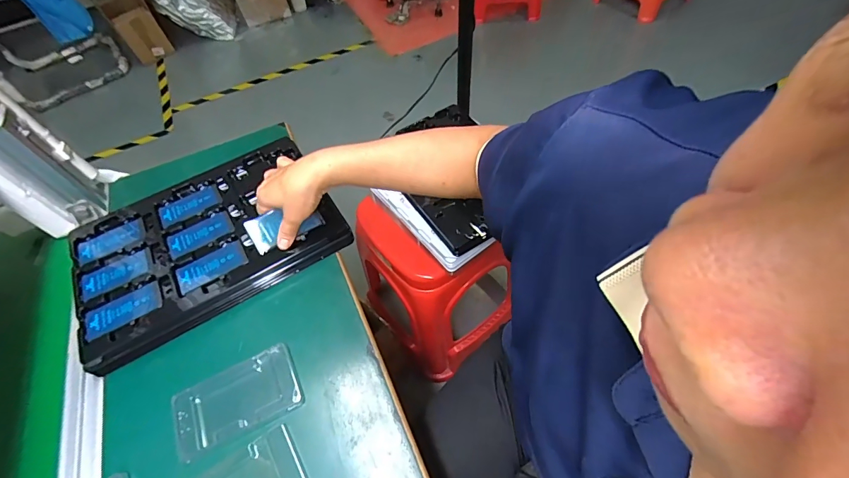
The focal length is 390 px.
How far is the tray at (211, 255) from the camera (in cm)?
54.0
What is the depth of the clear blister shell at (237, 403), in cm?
42.6
